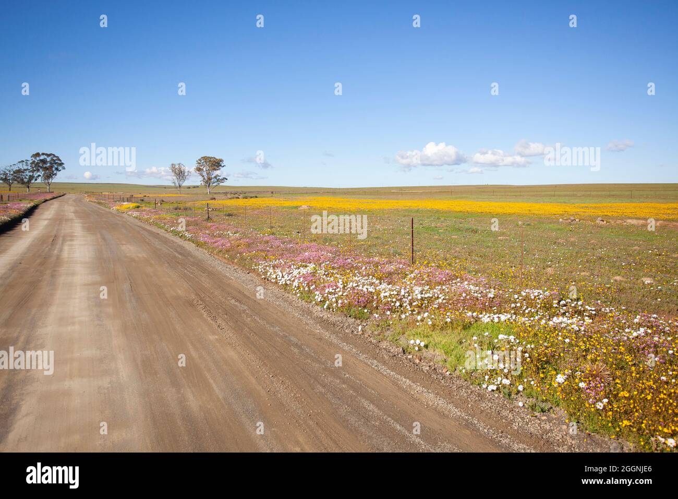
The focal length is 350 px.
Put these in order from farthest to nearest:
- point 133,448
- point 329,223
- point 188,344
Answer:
1. point 329,223
2. point 188,344
3. point 133,448

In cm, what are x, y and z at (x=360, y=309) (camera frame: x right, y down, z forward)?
(65, 180, 1042)

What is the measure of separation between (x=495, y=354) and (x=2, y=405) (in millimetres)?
8966

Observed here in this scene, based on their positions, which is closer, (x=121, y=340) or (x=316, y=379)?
(x=316, y=379)

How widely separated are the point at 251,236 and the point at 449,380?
18.6m

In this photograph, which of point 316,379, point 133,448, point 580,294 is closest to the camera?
point 133,448

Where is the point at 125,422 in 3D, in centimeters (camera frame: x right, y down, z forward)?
(-326, 264, 527)

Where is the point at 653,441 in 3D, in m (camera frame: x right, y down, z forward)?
(4.48, 2.74, 4.92)

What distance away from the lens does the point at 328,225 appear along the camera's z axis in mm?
33656

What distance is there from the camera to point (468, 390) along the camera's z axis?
21.4ft

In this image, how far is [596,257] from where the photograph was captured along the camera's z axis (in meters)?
17.8

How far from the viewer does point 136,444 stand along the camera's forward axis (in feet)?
15.8

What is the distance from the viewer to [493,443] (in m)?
5.07

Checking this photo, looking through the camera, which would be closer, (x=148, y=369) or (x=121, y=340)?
(x=148, y=369)

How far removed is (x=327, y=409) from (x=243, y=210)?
165ft

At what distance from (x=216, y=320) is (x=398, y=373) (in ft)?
17.4

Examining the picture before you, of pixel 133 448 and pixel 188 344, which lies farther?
pixel 188 344

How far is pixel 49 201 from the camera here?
7550 cm

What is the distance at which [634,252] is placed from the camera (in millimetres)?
19156

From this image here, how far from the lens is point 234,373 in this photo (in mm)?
6863

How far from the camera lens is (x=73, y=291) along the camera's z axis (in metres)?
12.0

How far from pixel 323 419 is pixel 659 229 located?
36718 mm

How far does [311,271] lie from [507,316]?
7.55m
